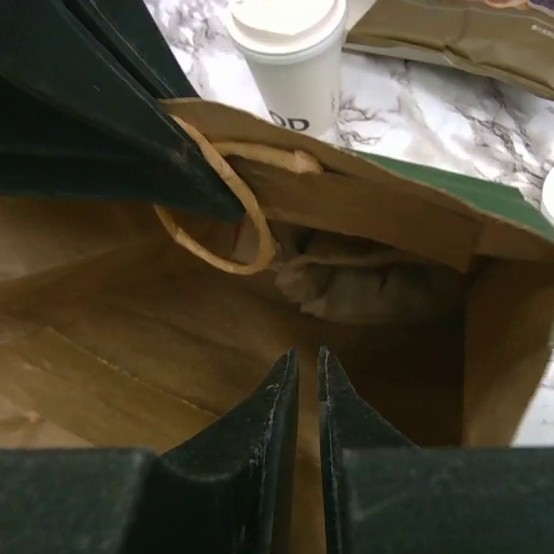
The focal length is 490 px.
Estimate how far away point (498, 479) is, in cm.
3.3
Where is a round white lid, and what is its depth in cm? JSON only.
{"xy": [277, 28], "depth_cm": 33.0}
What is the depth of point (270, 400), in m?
0.107
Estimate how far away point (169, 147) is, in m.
0.116
